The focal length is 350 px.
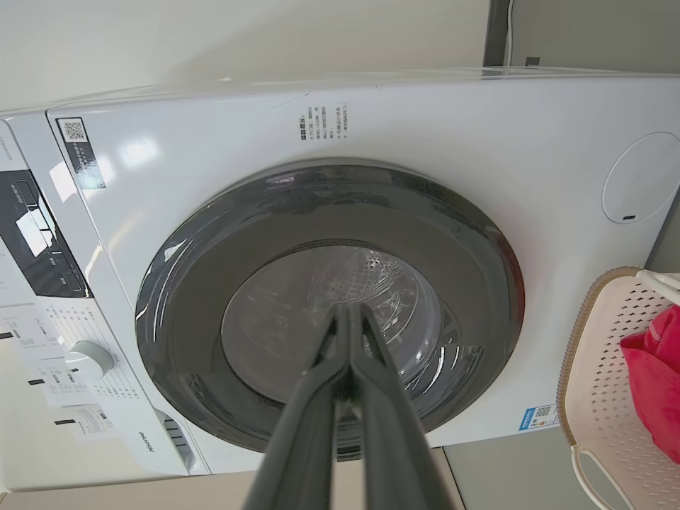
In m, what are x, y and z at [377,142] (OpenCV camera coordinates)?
(0.042, -0.127, 0.405)

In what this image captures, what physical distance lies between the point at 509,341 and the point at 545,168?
0.244 meters

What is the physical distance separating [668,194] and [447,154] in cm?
35.4

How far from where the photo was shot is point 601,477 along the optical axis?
0.450 metres

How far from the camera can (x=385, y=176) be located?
0.382 m

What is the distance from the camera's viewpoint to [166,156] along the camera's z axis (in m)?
0.391

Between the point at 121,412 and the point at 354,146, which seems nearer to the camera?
the point at 354,146

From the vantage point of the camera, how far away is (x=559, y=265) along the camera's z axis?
0.507 m

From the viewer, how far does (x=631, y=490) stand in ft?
1.378

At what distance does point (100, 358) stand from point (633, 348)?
76.8cm

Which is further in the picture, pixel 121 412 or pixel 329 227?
pixel 121 412

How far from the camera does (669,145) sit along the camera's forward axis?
18.00 inches

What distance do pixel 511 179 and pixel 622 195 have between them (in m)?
0.181

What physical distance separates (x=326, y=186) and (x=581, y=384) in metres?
0.489

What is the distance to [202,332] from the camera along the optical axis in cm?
45.6

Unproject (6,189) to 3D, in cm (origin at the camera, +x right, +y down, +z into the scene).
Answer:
(-39.6, -7.8, 41.2)

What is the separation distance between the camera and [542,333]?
55.2 cm

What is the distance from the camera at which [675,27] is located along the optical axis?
475 millimetres

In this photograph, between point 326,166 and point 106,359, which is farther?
point 106,359

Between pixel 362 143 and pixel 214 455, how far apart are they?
604 mm

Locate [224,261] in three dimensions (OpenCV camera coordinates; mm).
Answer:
(-132, 7, 404)
